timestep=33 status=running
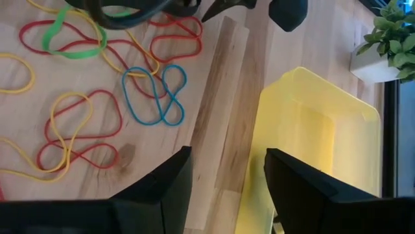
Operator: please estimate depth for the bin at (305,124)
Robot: About 335 millimeters
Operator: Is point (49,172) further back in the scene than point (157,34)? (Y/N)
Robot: N
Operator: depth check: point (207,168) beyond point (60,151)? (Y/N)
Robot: Y
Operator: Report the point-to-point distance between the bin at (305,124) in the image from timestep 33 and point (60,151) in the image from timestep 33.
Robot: About 323 millimeters
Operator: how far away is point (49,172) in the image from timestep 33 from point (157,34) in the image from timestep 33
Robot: About 179 millimeters
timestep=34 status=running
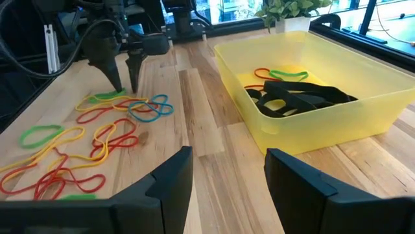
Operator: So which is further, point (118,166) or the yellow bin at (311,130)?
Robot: Point (118,166)
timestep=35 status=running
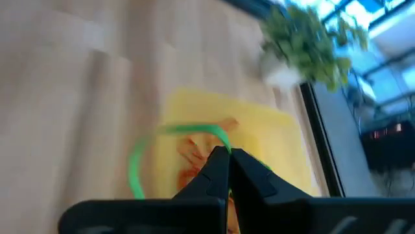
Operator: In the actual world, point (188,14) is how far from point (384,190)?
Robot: About 2856 millimeters
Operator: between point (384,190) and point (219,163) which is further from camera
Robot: Point (384,190)
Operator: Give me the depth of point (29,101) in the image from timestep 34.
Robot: About 446 millimeters
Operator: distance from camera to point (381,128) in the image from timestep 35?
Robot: About 2397 millimeters
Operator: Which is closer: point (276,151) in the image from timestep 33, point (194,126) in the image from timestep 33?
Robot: Point (276,151) in the image from timestep 33
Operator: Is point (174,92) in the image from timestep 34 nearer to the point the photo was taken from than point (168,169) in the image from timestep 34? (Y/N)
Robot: N
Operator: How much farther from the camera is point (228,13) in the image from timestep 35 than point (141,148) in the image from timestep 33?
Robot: 211 millimeters
